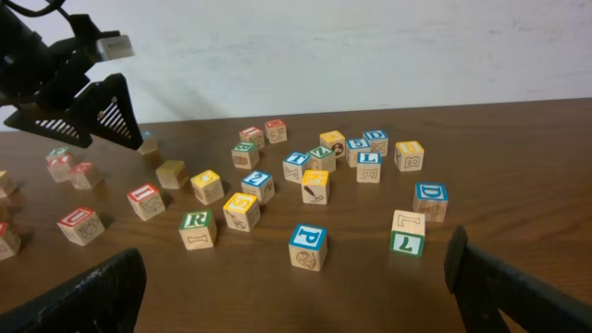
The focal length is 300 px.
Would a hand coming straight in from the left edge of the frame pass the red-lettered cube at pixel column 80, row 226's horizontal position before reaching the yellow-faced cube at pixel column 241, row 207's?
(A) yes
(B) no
(A) yes
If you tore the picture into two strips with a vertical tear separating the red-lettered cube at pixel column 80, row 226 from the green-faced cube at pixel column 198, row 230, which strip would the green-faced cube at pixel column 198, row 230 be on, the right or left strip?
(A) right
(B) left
(A) right
